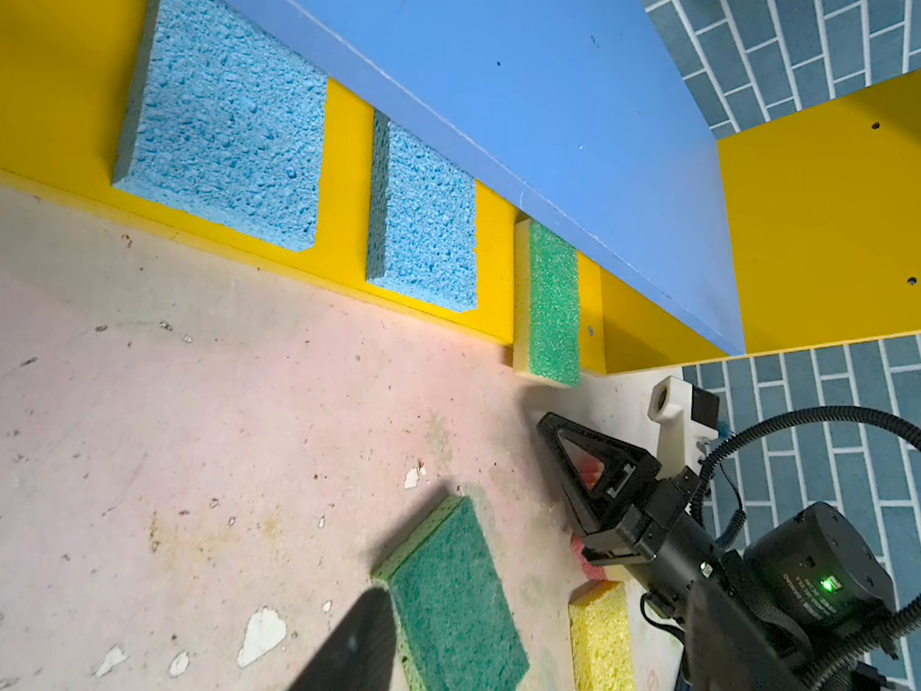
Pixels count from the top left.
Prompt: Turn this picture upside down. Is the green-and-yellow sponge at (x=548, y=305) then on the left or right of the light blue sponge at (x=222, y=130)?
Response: left

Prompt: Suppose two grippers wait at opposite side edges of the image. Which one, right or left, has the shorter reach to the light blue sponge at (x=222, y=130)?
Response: left

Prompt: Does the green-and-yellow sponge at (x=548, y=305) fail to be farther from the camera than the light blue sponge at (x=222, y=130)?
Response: no

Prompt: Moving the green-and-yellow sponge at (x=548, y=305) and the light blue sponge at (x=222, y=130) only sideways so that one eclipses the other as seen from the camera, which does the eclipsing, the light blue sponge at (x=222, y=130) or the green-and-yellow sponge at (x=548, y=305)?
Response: the light blue sponge

